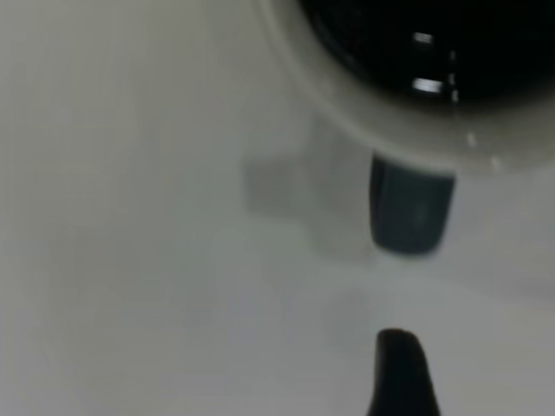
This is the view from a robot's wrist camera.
point (248, 92)/point (265, 289) closer to camera	point (248, 92)
point (99, 105)/point (105, 387) closer to camera	point (99, 105)
point (202, 210) camera distance (centimeters)	25.9
point (70, 10) depth (centimeters)	23.1
depth reading for point (350, 247) (centimeters)	25.5
